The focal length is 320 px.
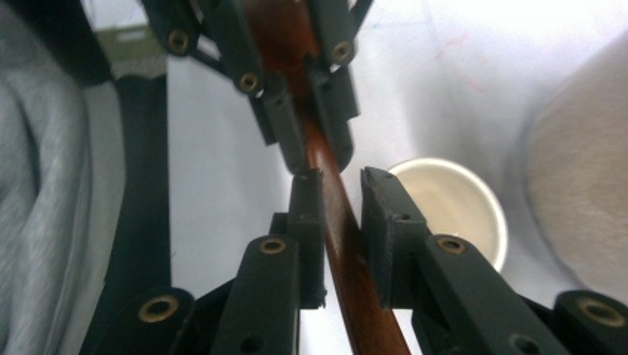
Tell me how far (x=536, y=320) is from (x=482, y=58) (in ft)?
0.799

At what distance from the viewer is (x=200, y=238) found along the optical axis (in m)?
0.198

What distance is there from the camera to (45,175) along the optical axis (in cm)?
22.8

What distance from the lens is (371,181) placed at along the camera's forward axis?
0.092 m

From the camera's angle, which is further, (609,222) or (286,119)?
(609,222)

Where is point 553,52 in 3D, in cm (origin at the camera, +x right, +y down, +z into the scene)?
(18.6, -9.7, 24.8)

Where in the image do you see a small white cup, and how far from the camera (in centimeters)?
[453,212], 15.8 centimeters

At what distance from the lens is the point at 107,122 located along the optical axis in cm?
29.1

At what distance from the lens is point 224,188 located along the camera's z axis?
20.7cm

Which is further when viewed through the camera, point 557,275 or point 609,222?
point 557,275

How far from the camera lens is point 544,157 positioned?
19.0 cm

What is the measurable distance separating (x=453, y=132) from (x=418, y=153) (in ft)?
0.102

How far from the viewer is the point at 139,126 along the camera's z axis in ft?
0.950

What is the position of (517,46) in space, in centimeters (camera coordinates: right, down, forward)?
(15.8, -10.1, 24.8)

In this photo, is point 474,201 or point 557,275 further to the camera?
point 557,275

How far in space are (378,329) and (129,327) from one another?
5.7 centimetres

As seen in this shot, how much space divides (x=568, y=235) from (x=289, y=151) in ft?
0.513

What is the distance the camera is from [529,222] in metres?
0.211
